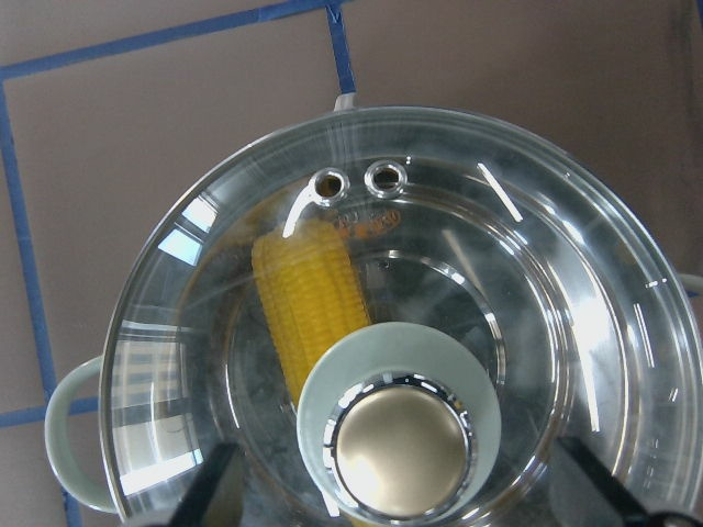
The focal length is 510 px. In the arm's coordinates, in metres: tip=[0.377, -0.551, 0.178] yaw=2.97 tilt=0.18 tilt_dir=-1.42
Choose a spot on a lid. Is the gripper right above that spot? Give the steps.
Lid: pixel (611, 354)
Where the gripper would land: (392, 450)
Error right in the picture: about 0.099 m
Error up in the picture: about 0.021 m
Picture right, in the arm's axes = (cos(yaw), sin(yaw)) = (cos(2.97), sin(2.97)) = (-0.985, 0.171)
Picture up, in the arm's axes = (-sin(yaw), cos(yaw)) = (-0.171, -0.985)
Move = error right * picture right + error up * picture up = 0.099 * (-0.985, 0.171) + 0.021 * (-0.171, -0.985) = (-0.101, -0.004) m
Target = tip + move = (0.377, -0.551) + (-0.101, -0.004) = (0.276, -0.555) m
Distance to move = sqrt((-0.101)^2 + (-0.004)^2) = 0.101 m
Lined up (within 0.02 m)? 0.101 >= 0.02, so no
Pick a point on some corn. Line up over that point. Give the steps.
Corn: pixel (305, 280)
Where the gripper would land: (392, 450)
Error right in the picture: about -0.039 m
Error up in the picture: about 0.057 m
Picture right, in the arm's axes = (cos(yaw), sin(yaw)) = (cos(2.97), sin(2.97)) = (-0.985, 0.171)
Picture up, in the arm's axes = (-sin(yaw), cos(yaw)) = (-0.171, -0.985)
Move = error right * picture right + error up * picture up = -0.039 * (-0.985, 0.171) + 0.057 * (-0.171, -0.985) = (0.029, -0.063) m
Target = tip + move = (0.377, -0.551) + (0.029, -0.063) = (0.406, -0.614) m
Distance to move = sqrt(0.029^2 + (-0.063)^2) = 0.069 m
Lined up already (within 0.02 m)? 0.069 >= 0.02, so no
